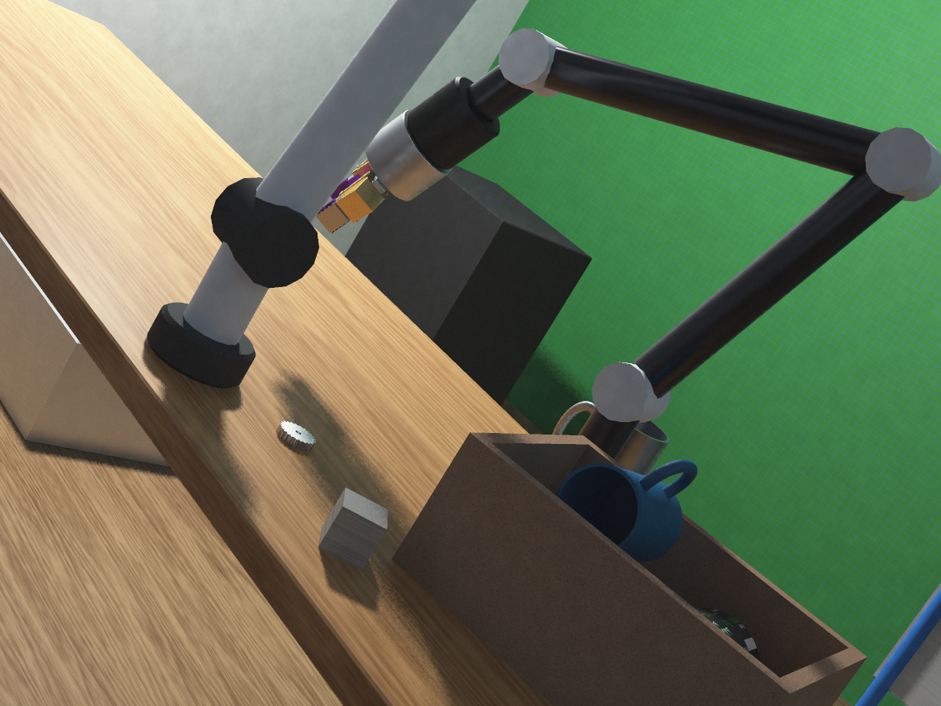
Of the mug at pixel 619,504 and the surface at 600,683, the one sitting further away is the mug at pixel 619,504.
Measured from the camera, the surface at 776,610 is 1.151 m away.
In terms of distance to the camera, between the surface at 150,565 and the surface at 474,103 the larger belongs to the surface at 150,565.
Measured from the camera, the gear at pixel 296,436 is 1.215 m away.
